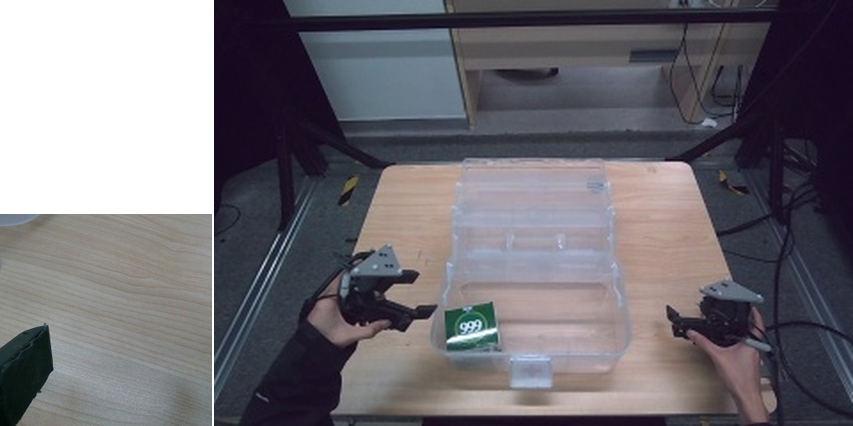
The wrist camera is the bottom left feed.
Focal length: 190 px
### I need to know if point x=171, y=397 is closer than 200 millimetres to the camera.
Yes.

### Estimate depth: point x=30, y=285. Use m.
Depth: 0.160 metres.

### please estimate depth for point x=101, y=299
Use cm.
Roughly 15.3 centimetres from the viewpoint.

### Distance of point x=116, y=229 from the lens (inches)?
8.0 inches from the camera.

